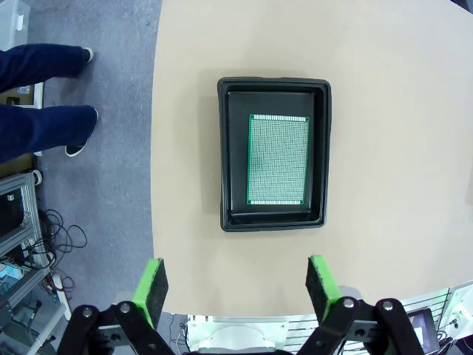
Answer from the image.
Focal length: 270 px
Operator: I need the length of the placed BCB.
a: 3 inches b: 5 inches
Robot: b
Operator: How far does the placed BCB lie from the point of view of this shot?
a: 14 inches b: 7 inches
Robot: a
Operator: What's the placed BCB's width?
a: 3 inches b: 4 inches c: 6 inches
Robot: a
